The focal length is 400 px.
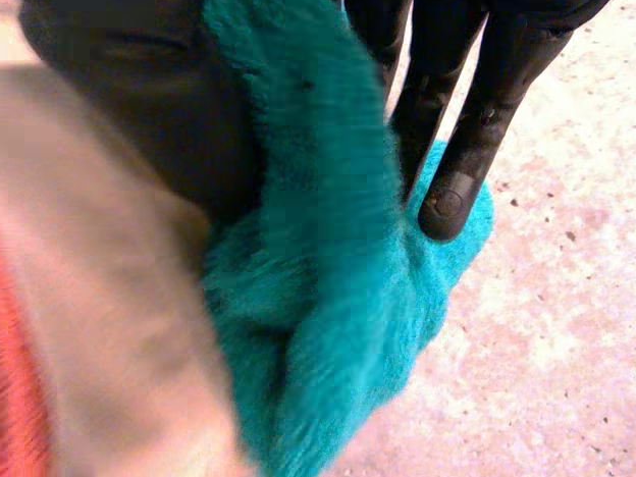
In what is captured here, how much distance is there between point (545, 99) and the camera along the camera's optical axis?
0.463m

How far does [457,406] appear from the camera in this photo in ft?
1.741

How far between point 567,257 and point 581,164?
0.356ft

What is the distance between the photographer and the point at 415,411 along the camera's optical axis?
1.799ft

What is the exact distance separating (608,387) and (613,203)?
21.8 cm

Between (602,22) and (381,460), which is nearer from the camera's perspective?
(602,22)

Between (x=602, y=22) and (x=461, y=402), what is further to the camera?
(x=461, y=402)

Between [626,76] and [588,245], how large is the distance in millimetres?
189

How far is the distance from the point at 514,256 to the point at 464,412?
8.50 inches

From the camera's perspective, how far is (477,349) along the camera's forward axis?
51.5 cm

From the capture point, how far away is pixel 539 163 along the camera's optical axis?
1.549 feet

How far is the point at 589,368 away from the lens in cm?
47.9

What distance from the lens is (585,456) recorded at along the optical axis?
49.0 centimetres

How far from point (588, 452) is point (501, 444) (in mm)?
96

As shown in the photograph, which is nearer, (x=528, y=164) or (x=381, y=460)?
(x=528, y=164)

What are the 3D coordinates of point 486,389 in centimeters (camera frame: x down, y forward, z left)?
(19.5, 51.7, -21.7)

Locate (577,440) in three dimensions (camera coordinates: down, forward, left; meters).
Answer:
(0.248, 0.491, -0.318)

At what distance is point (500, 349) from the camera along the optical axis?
507 millimetres

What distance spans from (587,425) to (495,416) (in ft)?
0.335

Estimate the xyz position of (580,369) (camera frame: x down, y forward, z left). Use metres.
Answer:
(0.157, 0.482, -0.316)

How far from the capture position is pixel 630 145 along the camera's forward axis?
444 mm
